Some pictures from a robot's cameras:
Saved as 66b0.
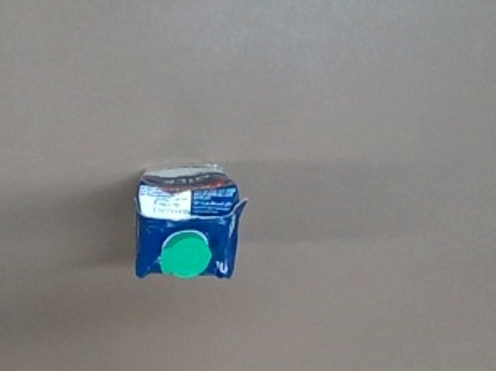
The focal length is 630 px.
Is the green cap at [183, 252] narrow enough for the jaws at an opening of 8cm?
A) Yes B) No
A
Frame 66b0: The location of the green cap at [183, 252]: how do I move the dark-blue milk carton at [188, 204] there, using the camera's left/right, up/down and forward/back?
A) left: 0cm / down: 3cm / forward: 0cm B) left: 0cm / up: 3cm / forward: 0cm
A
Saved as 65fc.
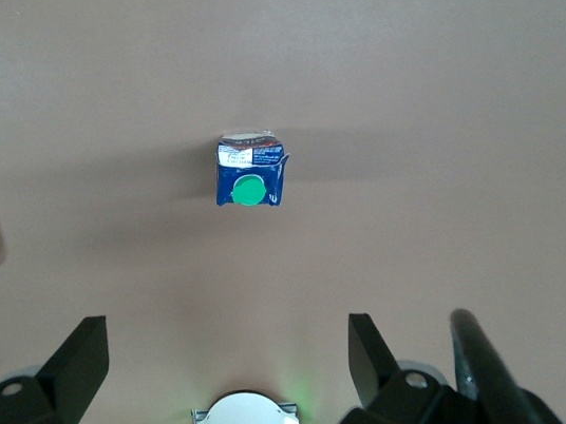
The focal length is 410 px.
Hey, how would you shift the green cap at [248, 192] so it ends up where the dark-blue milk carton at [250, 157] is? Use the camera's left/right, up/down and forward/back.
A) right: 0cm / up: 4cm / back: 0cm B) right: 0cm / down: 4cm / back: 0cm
A
